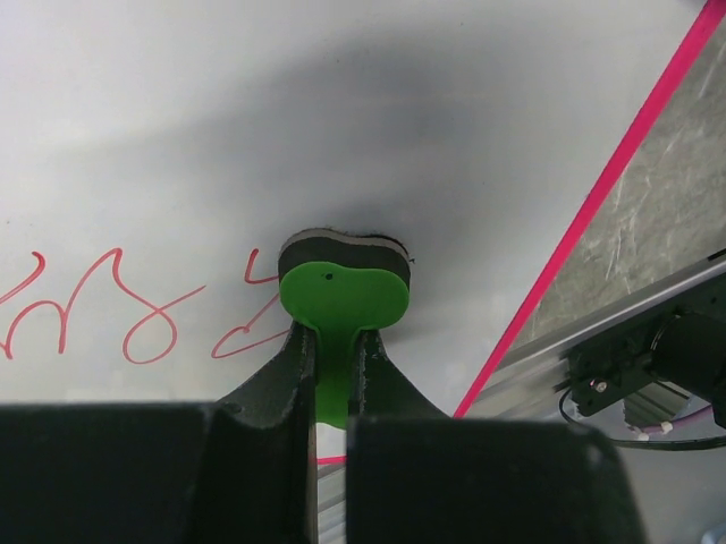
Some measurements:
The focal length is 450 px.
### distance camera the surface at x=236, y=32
0.089m.

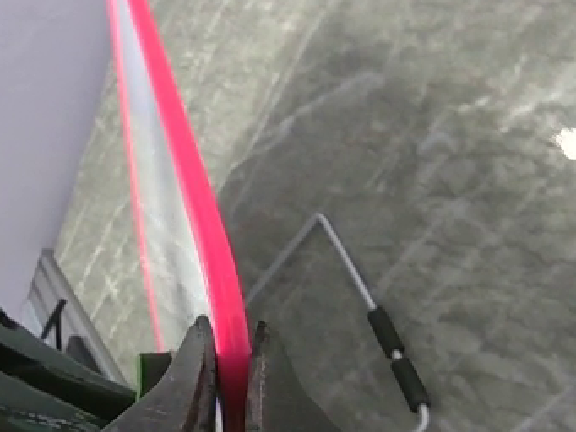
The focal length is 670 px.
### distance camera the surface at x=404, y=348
0.330m.

